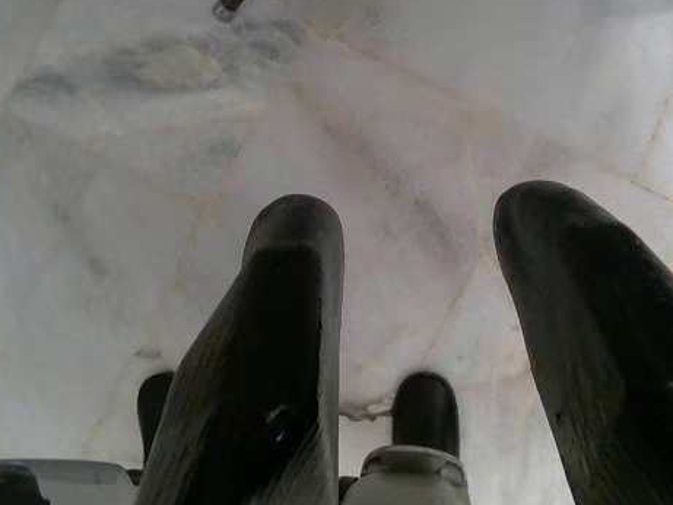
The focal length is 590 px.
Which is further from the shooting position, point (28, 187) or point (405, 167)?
point (28, 187)

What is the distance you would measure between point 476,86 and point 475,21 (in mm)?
79

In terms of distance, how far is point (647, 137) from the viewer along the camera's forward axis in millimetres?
620

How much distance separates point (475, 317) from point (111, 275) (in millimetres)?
437

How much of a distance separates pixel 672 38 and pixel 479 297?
0.355m

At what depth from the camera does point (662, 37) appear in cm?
62.1

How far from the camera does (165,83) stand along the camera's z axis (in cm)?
73.5

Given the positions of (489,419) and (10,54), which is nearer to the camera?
(489,419)

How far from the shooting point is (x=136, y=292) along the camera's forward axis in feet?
2.375

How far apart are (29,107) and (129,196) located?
19.4 cm

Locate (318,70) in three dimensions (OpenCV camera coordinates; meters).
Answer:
(-0.021, -0.217, 0.696)

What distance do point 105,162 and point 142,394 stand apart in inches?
11.32

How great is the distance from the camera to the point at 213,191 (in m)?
0.713

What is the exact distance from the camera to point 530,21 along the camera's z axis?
25.56 inches

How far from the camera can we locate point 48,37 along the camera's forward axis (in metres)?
0.783

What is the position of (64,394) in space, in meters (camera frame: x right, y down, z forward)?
(-0.328, 0.172, 0.735)

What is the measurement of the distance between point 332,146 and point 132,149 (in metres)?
0.254

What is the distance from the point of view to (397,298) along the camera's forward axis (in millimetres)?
662

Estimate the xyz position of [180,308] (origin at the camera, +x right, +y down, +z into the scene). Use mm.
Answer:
(-185, 67, 712)

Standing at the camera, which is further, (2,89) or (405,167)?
(2,89)

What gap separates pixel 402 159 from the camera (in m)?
0.670
